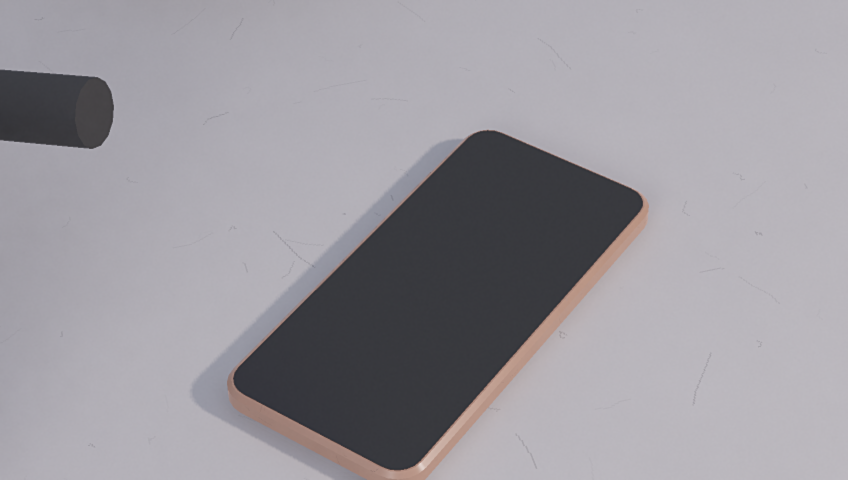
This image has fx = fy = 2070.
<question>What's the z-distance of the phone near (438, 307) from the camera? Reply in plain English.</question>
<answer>Depth: 649mm.</answer>
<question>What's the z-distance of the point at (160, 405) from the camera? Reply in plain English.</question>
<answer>Depth: 632mm.</answer>
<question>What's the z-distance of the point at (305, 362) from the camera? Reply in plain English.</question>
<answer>Depth: 633mm.</answer>
